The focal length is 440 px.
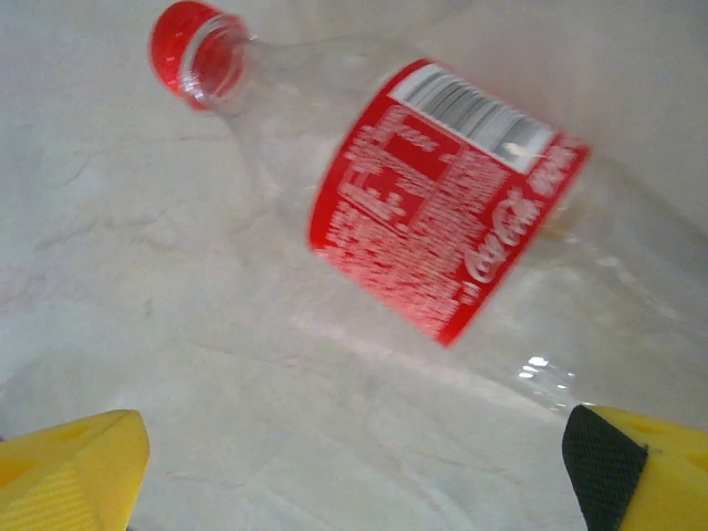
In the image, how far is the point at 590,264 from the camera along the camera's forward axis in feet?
0.44

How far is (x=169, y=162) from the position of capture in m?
0.20

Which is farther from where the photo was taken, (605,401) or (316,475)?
(316,475)

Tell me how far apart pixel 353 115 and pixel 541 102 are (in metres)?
0.06

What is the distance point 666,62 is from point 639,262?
0.182 feet

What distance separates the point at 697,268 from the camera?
12.4 cm

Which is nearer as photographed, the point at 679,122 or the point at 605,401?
the point at 679,122

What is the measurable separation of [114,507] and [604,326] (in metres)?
0.14

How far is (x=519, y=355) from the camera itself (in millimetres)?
151

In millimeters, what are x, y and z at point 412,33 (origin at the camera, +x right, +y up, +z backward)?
(21, 77, -142)

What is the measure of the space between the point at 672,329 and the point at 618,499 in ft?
0.25

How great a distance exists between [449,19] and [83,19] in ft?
0.57

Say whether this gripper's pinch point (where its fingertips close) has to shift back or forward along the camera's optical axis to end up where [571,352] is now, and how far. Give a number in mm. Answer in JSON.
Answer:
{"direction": "forward", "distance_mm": 51}

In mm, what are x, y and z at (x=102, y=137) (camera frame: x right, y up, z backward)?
(-122, 64, -214)

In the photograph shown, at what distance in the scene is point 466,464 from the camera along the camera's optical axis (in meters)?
0.17

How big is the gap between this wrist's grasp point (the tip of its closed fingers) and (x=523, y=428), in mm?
91

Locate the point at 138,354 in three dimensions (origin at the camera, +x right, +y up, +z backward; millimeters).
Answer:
(-116, -48, -239)

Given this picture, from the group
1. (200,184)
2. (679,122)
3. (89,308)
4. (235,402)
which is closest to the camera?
(679,122)

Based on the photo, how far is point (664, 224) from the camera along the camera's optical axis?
0.12 meters

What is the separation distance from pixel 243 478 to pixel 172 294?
0.10 metres

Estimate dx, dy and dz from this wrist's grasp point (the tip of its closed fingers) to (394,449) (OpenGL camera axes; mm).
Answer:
(18, -41, -89)

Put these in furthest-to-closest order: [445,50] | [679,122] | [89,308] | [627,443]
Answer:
[89,308], [445,50], [679,122], [627,443]

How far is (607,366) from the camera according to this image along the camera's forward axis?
13.9 centimetres

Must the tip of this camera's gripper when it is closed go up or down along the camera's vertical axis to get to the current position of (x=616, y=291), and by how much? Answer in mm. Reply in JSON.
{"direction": "up", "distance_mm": 27}

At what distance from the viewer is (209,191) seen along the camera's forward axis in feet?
0.63

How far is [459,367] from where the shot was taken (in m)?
0.16

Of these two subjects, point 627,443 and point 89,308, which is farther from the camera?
point 89,308
